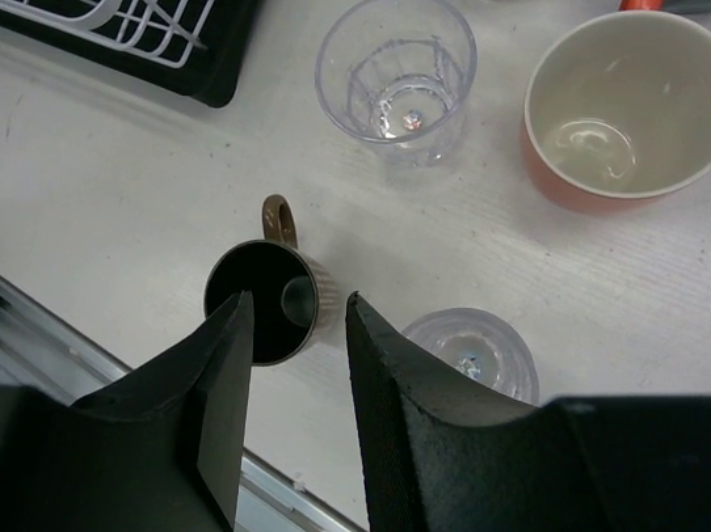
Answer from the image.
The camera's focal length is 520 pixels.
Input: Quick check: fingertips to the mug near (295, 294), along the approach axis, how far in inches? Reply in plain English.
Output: 4.1 inches or so.
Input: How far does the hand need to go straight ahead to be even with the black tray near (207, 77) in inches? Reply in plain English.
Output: About 8.8 inches, forward only.
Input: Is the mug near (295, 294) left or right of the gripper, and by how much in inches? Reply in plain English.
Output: 0.1 inches to the left, roughly.
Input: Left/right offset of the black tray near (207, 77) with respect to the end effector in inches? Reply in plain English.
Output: It's 2.5 inches to the left.
